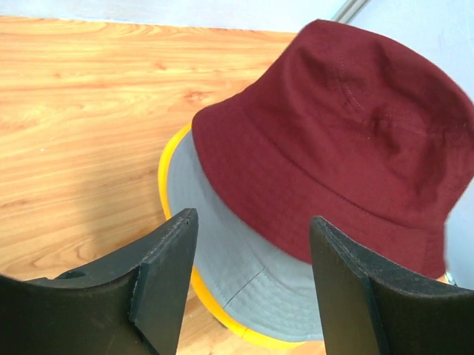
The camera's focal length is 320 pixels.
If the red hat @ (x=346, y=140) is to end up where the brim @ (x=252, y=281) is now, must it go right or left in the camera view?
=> left
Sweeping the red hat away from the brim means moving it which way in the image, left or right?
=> right
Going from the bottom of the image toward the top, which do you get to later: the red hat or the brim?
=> the red hat
